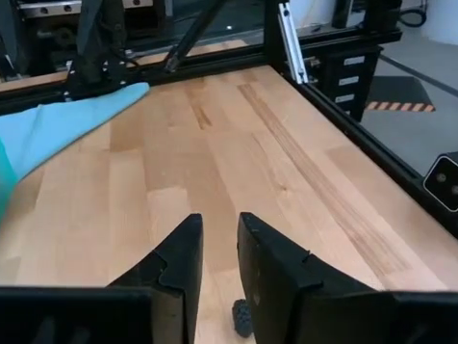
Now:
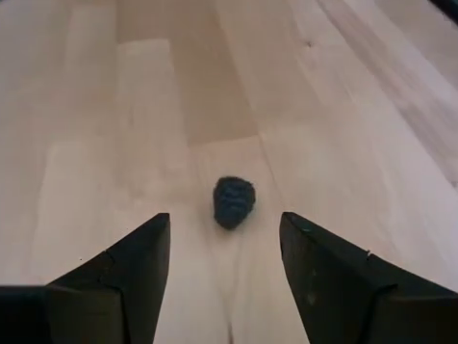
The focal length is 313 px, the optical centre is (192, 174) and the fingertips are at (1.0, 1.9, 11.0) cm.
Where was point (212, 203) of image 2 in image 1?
[232, 319]
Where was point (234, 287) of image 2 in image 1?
out of view
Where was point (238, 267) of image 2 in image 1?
out of view
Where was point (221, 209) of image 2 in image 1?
[239, 324]
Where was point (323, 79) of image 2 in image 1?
[297, 216]
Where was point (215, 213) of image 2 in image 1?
[234, 326]
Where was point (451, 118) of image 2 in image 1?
[385, 244]
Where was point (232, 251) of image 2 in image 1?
out of view
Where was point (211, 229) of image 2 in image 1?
[233, 337]
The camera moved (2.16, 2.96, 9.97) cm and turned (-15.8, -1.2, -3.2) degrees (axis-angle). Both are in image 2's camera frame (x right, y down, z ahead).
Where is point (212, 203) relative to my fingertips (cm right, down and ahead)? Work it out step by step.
Match in image 1: (232, 319)
Lens distortion: small, but there's too little parallax to triangulate reliably
Depth by eye ≈ 17.4 cm
Right of the camera = (x - centre x) × depth / focal length = (212 - 192) × 17.4 / 313 = 1.1 cm
Down from the camera = (y - centre y) × depth / focal length = (203 - 174) × 17.4 / 313 = 1.6 cm
Offset = (right, down, depth) - fingertips = (1.1, 1.6, 17.4) - (1.0, 1.9, 11.0) = (0.1, -0.3, 6.4) cm
Is that point where the fingertips would close? no
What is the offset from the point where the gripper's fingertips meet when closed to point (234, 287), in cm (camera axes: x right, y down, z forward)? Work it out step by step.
Match in image 1: out of view, so can't triangulate
Depth by eye ≈ 14.8 cm
Right of the camera = (x - centre x) × depth / focal length = (234 - 192) × 14.8 / 313 = 2.0 cm
Down from the camera = (y - centre y) × depth / focal length = (287 - 174) × 14.8 / 313 = 5.3 cm
Offset = (right, down, depth) - fingertips = (2.0, 5.3, 14.8) - (1.0, 1.9, 11.0) = (1.0, 3.4, 3.8) cm
Is that point where the fingertips would close? no
